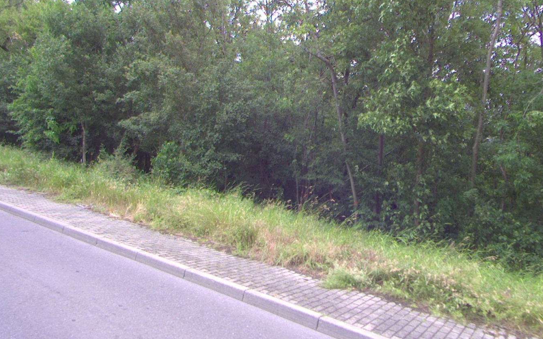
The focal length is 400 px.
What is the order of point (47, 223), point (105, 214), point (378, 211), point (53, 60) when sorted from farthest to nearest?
point (53, 60) > point (378, 211) > point (105, 214) > point (47, 223)

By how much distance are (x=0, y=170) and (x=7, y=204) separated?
4.84m

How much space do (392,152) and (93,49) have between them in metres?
13.9

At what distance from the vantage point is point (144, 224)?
7.89 metres

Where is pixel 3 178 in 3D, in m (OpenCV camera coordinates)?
(-7.30, 0.24, 11.85)

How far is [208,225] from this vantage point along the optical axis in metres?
7.40

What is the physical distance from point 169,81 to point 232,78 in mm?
2077

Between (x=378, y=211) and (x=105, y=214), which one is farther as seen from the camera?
(x=378, y=211)

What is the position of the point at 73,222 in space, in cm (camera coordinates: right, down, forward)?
(-342, 91, 739)

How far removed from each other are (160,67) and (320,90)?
19.4ft

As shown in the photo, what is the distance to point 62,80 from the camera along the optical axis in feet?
61.4

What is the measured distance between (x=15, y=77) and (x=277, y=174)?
14.8 meters

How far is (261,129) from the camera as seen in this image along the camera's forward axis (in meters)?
18.9

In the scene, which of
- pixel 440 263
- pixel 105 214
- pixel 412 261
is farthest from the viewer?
pixel 105 214

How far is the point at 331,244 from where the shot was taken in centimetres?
659

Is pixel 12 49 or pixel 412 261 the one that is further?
pixel 12 49

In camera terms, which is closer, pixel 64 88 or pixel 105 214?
pixel 105 214

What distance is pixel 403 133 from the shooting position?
9251 mm

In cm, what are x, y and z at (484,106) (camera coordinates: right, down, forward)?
(617, -176, 1096)

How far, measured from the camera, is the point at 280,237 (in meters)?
6.40

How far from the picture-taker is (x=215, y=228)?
7292 millimetres

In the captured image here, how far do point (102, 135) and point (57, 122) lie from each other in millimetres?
2029

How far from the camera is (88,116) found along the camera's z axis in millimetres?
18863
